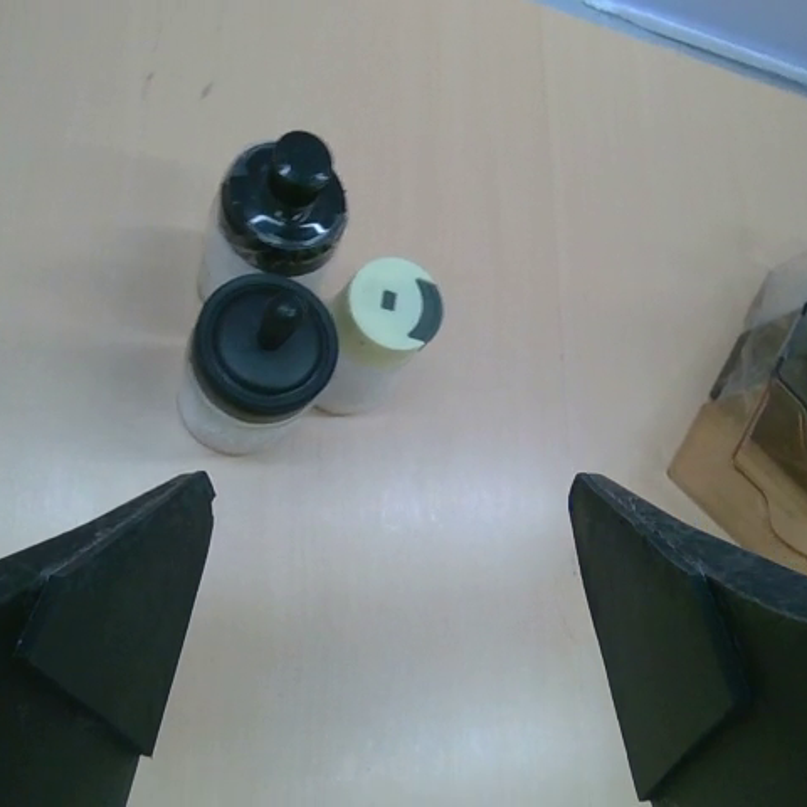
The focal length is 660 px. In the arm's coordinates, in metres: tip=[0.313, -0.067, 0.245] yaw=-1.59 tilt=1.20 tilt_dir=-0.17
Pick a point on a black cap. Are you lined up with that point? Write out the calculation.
Black cap: at (264, 340)
Spot straight below the gripper: (252, 556)
Error right in the image: about -0.016 m
Error up in the image: about 0.079 m
Image right, in the arm's axes = (cos(yaw), sin(yaw)) = (cos(-1.59), sin(-1.59)) = (-0.019, -1.000)
Image up, in the arm's axes = (-sin(yaw), cos(yaw)) = (1.000, -0.019)
Move = error right * image right + error up * image up = -0.016 * (-0.019, -1.000) + 0.079 * (1.000, -0.019) = (0.079, 0.014) m
Target = tip + move = (0.313, -0.067) + (0.079, 0.014) = (0.392, -0.053) m
Distance to move = sqrt(0.079^2 + 0.014^2) = 0.080 m
Lined up (within 0.02 m)? 0.080 >= 0.02, so no
